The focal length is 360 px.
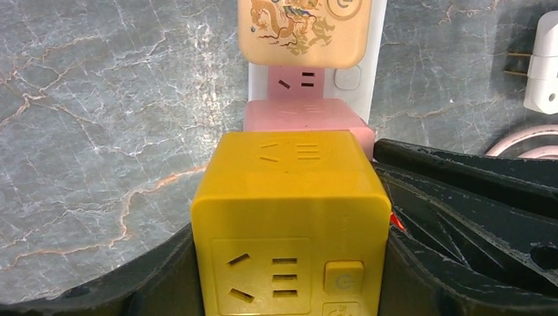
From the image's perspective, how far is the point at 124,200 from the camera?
0.288 meters

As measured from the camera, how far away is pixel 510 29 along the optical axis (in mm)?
241

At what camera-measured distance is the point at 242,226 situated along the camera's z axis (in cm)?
10.6

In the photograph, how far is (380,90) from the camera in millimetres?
257

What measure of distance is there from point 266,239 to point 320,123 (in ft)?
0.259

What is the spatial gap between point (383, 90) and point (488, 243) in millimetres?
159

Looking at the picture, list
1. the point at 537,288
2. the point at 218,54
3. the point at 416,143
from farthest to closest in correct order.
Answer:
the point at 416,143
the point at 218,54
the point at 537,288

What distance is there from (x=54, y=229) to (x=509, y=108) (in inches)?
14.50

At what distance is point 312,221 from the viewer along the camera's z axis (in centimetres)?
10.5

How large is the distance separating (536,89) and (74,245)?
14.50 inches

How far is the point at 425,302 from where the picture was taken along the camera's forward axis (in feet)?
0.258

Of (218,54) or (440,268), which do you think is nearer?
(440,268)

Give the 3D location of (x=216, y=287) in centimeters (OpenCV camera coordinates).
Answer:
(-1.9, 4.1, 11.4)

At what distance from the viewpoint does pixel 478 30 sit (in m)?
0.241

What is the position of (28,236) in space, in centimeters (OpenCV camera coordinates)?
(-20.3, 6.4, 30.0)

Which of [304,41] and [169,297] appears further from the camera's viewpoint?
[304,41]

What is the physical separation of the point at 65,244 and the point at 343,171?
0.279m

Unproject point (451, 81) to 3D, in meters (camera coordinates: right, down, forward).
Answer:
(0.124, -0.055, 0.255)

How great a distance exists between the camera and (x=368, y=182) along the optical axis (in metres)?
0.109

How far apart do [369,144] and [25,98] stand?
234 millimetres

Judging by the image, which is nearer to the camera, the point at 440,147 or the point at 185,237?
the point at 185,237

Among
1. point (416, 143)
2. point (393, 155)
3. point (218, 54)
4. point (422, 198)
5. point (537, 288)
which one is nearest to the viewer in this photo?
point (537, 288)

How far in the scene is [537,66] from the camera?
0.228 m
